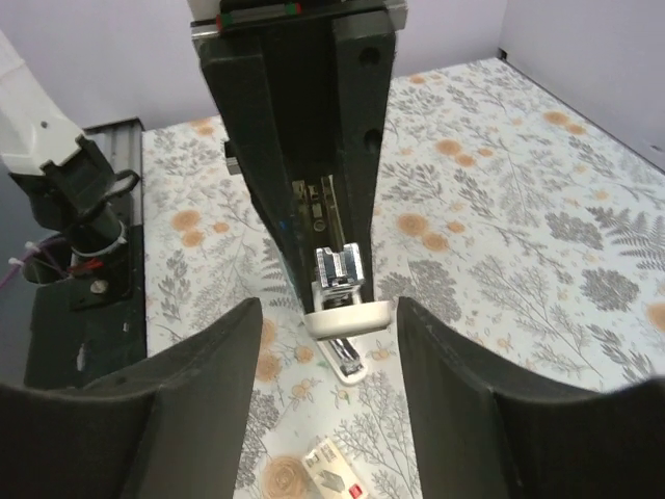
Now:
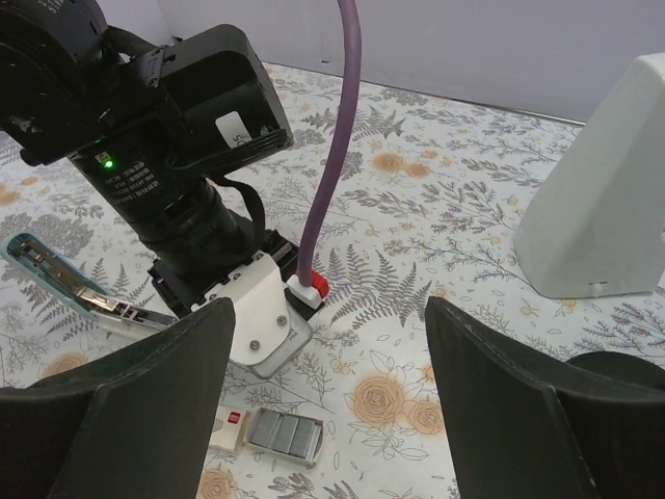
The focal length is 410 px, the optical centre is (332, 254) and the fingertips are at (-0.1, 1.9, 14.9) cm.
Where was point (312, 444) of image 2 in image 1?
out of view
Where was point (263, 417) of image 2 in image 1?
out of view
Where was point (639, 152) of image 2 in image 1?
out of view
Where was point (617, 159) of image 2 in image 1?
out of view
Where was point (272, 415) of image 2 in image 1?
out of view
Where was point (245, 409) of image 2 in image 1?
[369, 490]
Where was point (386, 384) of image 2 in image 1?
out of view
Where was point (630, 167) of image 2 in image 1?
out of view
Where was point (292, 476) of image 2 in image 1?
out of view
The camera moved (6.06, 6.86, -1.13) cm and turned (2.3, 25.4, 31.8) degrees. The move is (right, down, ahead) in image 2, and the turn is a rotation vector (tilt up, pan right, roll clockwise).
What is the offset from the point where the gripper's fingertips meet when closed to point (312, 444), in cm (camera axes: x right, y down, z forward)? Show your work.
Match in image 1: out of view, so can't triangulate
Depth by eye ≈ 30.8 cm
Right of the camera ≈ -1.6 cm
Down from the camera ≈ 14.4 cm
From the fingertips = (right, down, depth) - fingertips = (-1.6, 14.4, 30.8) - (-0.1, 1.9, 14.9) = (-1.5, 12.5, 15.9) cm
If I closed now, would that point be between the fingertips? no
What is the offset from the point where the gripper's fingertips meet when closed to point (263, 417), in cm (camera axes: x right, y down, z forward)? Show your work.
Match in image 1: out of view, so can't triangulate
Depth by eye ≈ 32.3 cm
Right of the camera ≈ -5.5 cm
Down from the camera ≈ 13.0 cm
From the fingertips = (right, down, depth) - fingertips = (-5.5, 13.0, 32.3) - (-0.1, 1.9, 14.9) = (-5.4, 11.1, 17.4) cm
If I closed now, would that point be between the fingertips? no
